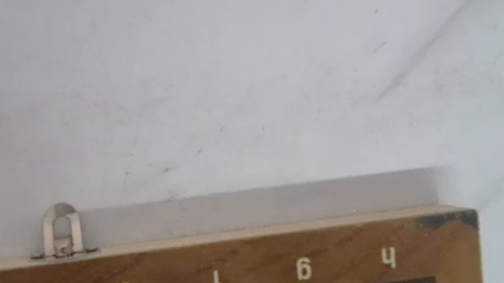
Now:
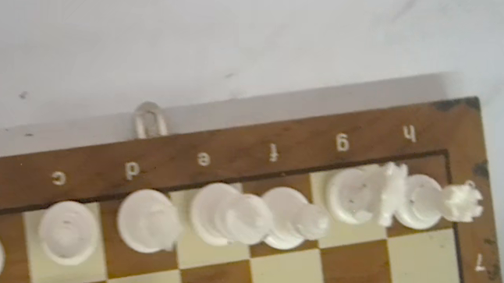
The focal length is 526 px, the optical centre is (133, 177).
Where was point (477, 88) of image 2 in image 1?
[475, 189]
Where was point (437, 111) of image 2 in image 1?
[424, 228]
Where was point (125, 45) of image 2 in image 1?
[32, 130]
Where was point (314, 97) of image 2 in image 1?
[273, 198]
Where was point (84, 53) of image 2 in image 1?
out of view
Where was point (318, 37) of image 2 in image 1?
[281, 122]
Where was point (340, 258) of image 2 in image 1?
out of view
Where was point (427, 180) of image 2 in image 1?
out of view
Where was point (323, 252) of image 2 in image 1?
out of view
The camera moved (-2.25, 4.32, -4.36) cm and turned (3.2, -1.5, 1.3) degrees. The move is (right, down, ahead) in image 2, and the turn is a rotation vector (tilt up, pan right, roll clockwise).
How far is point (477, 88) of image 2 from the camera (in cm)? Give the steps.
Same point in image 1: (475, 189)
Lens distortion: small, but non-square pixels can throw off triangulation
Depth ≈ 21.1 cm
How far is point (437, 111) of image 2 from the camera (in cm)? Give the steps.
Same point in image 1: (424, 228)
Lens distortion: small
Corrected for the turn = (424, 228) rotated by (-3.2, 1.5, -1.3) degrees = (446, 252)
Parallax in y = 252 − 111 = 141 px
Pixels from centre = 252 − 177 = 75 px
Depth = (focal length × move down − pixels from centre × move ahead) ÷ parallax = (526 × 4.32 − 75 × (-4.36)) ÷ 141 = (2272.32 − (-327)) ÷ 141 = 2599.32 ÷ 141 = 18.4 cm
